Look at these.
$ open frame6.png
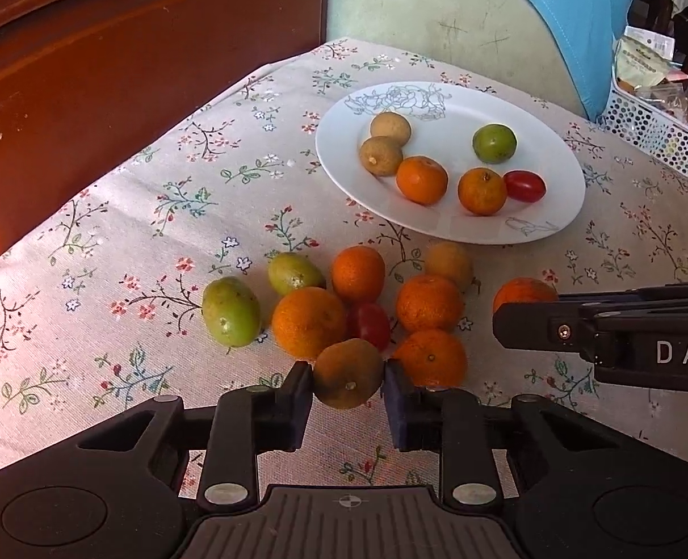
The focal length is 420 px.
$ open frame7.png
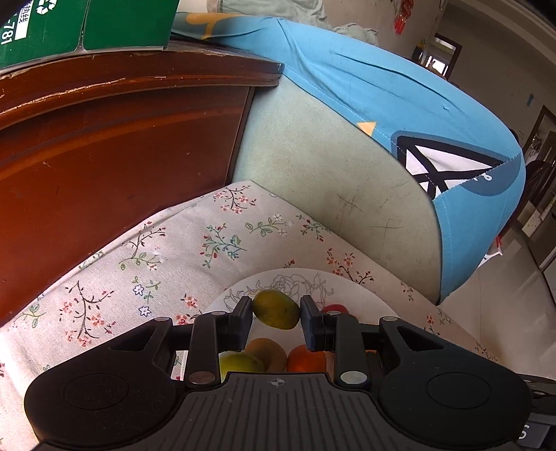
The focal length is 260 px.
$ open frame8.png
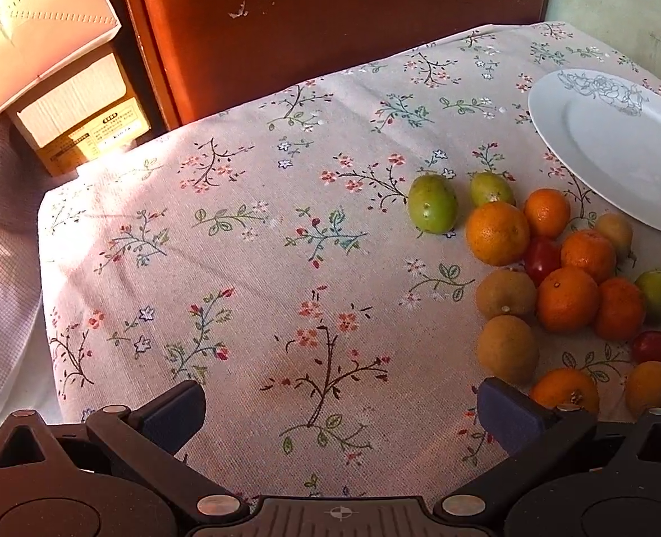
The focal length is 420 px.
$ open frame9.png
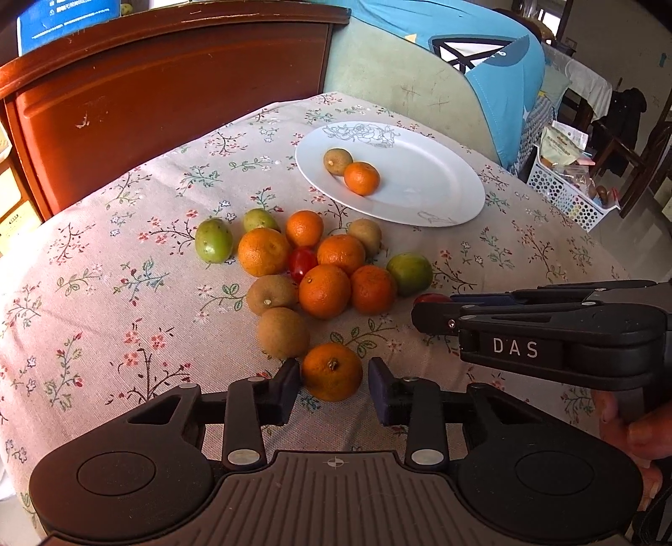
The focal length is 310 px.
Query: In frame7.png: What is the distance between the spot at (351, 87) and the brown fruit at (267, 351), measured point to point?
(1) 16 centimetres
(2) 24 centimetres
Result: (2) 24 centimetres
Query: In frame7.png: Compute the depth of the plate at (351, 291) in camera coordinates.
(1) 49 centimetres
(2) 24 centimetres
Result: (2) 24 centimetres
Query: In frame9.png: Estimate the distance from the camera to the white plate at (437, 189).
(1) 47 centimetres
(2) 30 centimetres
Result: (2) 30 centimetres
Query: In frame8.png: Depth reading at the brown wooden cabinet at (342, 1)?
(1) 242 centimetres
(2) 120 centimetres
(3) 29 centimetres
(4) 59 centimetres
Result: (3) 29 centimetres
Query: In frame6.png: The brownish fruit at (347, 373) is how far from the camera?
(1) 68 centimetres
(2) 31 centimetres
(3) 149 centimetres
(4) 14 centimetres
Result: (4) 14 centimetres
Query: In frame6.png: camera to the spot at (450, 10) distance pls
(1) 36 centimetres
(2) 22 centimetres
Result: (1) 36 centimetres
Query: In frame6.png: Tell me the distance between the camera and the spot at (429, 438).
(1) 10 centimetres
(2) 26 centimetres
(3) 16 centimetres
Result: (1) 10 centimetres
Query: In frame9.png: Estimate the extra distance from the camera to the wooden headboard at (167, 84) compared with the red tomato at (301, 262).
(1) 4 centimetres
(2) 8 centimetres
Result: (1) 4 centimetres
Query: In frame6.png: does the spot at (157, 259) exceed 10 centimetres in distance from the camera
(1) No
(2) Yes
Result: (2) Yes
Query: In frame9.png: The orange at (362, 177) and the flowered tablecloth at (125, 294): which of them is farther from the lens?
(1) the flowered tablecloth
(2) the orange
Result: (2) the orange
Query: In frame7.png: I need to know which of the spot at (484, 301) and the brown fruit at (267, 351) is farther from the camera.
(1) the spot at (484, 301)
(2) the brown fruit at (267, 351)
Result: (1) the spot at (484, 301)
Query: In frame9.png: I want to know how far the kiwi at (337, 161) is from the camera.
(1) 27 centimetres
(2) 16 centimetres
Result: (1) 27 centimetres
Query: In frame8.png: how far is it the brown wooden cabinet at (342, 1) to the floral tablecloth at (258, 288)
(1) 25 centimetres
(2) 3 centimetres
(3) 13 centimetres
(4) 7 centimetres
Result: (1) 25 centimetres
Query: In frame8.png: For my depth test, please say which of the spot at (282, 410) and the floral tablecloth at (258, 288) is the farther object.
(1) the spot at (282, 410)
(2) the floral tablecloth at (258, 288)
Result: (2) the floral tablecloth at (258, 288)
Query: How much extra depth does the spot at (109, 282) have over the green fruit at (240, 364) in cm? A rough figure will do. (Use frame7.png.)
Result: 4 centimetres
